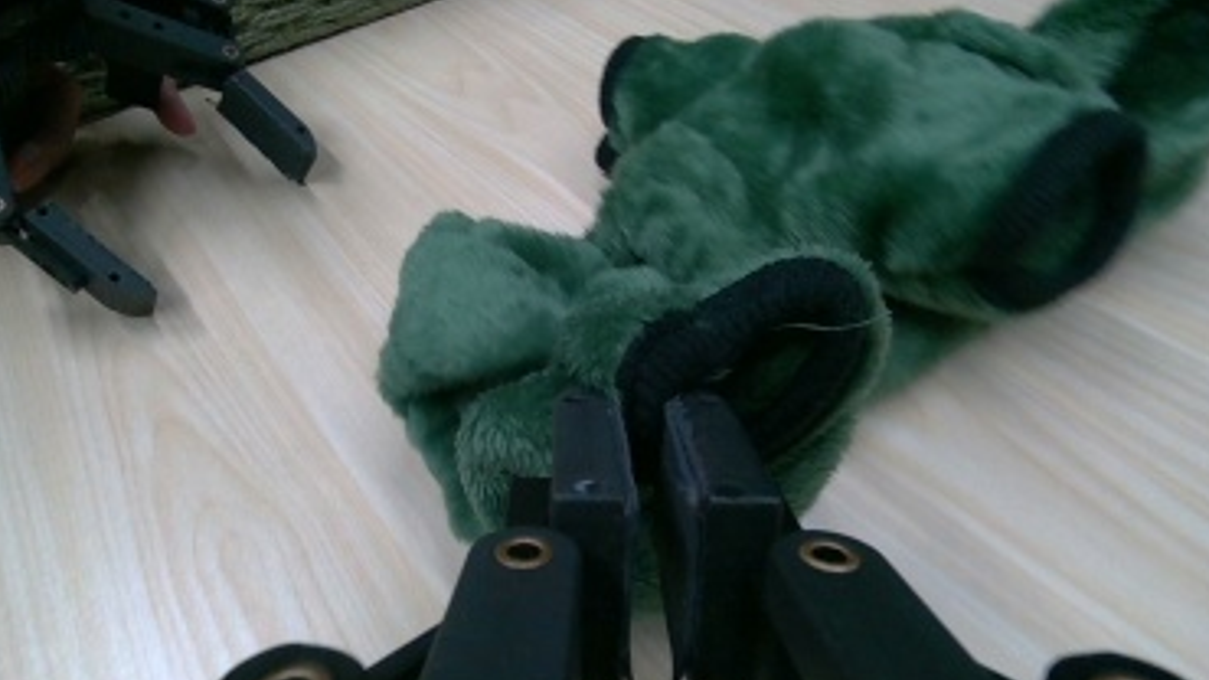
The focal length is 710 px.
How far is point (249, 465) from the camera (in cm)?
20.3
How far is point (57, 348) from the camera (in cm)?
23.8
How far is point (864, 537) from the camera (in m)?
0.18
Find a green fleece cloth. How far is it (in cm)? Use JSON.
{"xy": [910, 165], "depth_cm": 16.5}
